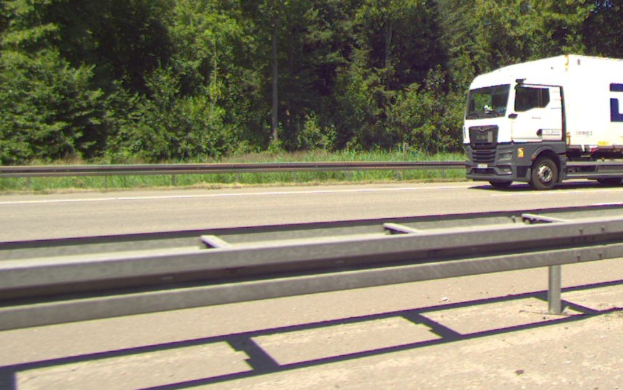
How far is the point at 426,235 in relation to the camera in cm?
428

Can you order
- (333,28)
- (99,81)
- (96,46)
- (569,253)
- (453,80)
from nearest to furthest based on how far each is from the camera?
(569,253), (99,81), (96,46), (333,28), (453,80)

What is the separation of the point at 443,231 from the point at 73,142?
114ft

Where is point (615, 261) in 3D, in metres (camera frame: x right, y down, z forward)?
(3.22, 0.70, 6.83)

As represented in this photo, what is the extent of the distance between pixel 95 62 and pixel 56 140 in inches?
215

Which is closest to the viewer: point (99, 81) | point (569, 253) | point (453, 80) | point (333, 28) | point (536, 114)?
point (569, 253)

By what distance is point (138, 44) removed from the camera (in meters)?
47.9

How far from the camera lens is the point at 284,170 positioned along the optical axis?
83.5 feet

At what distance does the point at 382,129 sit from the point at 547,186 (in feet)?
86.4

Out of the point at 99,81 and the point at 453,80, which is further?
the point at 453,80

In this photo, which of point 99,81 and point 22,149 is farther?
point 99,81

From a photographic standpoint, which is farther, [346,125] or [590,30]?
[590,30]

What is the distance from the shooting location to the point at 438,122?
4577cm

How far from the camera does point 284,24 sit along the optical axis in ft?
171

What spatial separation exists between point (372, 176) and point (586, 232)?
62.3 ft

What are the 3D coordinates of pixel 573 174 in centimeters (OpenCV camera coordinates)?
(807, -55, 1979)

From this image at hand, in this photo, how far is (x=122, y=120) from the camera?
3837 centimetres

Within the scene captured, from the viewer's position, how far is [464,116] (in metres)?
46.0

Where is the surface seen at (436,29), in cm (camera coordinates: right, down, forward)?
(1065, -1356, 5567)

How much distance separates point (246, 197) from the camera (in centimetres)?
1608

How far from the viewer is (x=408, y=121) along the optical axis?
146 feet

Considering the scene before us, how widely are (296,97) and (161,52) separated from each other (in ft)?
32.3

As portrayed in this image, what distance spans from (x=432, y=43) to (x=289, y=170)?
3256 cm
